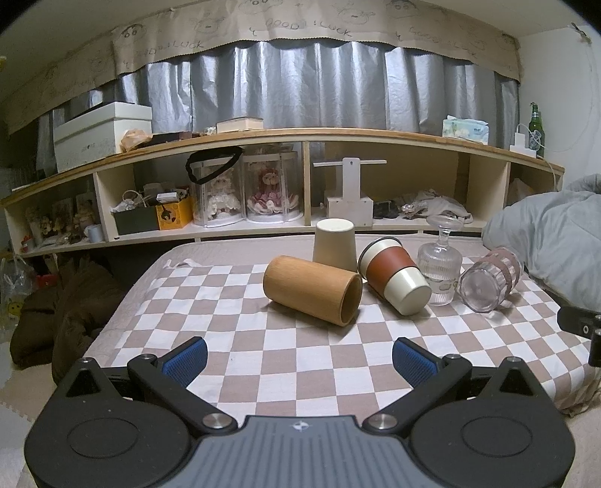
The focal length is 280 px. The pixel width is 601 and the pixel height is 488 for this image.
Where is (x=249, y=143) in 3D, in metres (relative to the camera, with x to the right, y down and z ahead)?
(-0.141, -0.365, 0.712)

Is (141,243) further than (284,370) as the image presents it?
Yes

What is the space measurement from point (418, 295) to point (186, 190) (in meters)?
0.845

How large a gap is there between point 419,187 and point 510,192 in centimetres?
42.2

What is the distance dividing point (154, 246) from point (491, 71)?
1.590 m

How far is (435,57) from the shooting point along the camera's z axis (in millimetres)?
805

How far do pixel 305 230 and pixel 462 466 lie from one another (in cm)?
80.7

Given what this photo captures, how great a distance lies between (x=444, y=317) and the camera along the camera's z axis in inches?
14.60

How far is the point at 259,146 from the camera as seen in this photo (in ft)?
2.576

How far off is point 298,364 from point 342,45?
112.1cm

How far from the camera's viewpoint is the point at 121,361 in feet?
0.990

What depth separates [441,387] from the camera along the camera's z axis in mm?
70

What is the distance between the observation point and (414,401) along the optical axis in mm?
66

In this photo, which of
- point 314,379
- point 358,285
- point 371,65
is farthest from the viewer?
point 371,65

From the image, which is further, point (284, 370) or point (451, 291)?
point (451, 291)

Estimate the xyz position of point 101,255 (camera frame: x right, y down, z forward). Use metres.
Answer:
(-0.760, -0.073, 0.878)

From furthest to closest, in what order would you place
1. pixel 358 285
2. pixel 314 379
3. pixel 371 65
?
pixel 371 65 > pixel 358 285 > pixel 314 379

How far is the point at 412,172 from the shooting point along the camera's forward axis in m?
0.980

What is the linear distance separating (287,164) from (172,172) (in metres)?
0.508

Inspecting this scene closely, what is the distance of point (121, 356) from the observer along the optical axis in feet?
1.019

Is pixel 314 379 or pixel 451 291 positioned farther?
pixel 451 291

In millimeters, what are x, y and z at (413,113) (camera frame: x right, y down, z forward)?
(459, -649, 930)

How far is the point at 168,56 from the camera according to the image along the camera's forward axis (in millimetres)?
779
